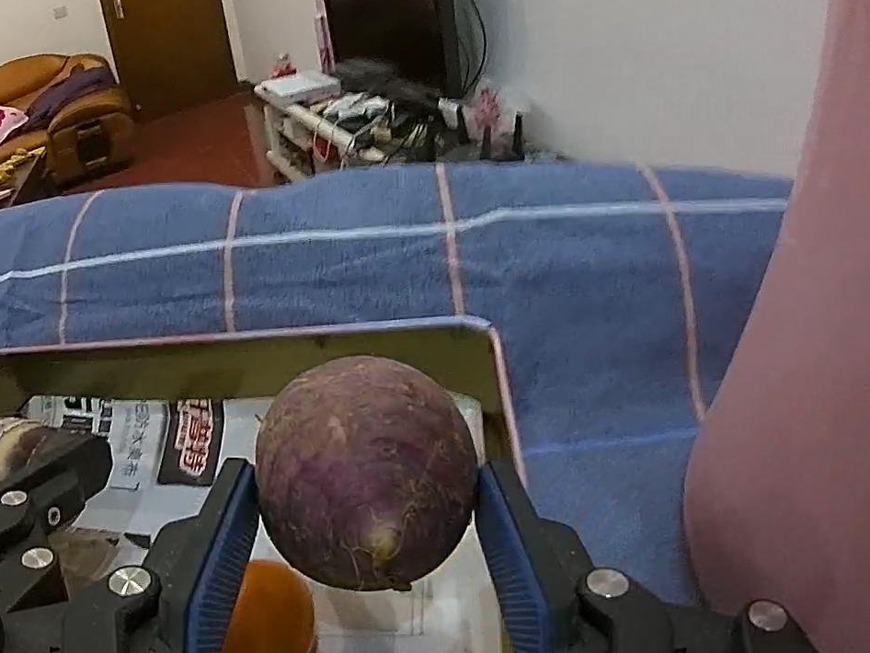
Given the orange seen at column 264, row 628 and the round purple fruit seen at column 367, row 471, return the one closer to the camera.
round purple fruit
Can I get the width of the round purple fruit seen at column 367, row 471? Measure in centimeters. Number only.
4
